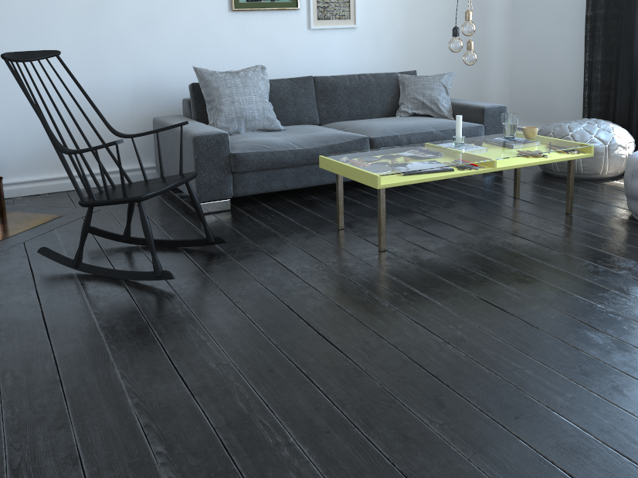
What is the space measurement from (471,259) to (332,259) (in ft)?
2.13

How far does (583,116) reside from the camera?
17.9ft

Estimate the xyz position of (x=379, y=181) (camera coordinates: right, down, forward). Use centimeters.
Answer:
(28, -26, 313)

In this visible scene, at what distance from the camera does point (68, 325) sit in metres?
2.63

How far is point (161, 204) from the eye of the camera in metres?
4.34

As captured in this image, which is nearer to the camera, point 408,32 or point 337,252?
point 337,252

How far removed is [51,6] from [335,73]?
2.21 meters

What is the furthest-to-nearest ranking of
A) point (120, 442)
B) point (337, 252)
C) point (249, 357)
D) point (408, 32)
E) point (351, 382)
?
point (408, 32) → point (337, 252) → point (249, 357) → point (351, 382) → point (120, 442)

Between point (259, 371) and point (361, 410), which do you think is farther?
point (259, 371)

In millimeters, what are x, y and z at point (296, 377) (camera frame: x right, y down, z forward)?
(-71, 431, 2205)

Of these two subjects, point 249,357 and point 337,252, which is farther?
point 337,252

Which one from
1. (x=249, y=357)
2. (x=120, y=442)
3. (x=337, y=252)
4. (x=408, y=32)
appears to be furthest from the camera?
(x=408, y=32)

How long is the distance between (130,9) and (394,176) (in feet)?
8.24

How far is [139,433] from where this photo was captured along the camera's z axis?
1.94m

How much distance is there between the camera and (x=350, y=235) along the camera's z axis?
3601 millimetres

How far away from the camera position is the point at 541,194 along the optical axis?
4.29m

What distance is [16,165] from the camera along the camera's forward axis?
15.1 ft

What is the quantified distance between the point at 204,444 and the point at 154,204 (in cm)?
268

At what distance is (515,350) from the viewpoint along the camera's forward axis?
7.65 ft

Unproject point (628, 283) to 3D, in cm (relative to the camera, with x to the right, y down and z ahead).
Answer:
(129, 18, 286)

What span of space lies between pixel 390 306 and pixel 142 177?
2853mm

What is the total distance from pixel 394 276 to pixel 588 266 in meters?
0.87

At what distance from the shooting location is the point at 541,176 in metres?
4.79
